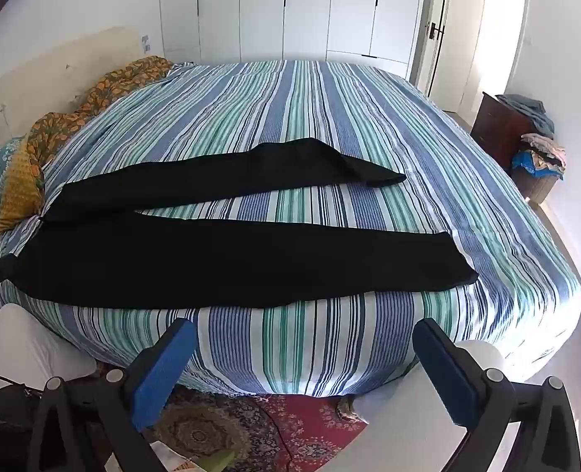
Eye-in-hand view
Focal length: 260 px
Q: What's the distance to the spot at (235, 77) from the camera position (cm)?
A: About 114 cm.
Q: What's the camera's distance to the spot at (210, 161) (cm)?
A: About 52 cm.
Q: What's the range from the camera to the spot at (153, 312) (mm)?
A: About 292 mm.
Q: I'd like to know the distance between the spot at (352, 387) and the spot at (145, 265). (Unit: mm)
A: About 354 mm.
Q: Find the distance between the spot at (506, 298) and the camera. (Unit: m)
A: About 0.29 m.
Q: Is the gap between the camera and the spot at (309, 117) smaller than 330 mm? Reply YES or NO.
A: NO.
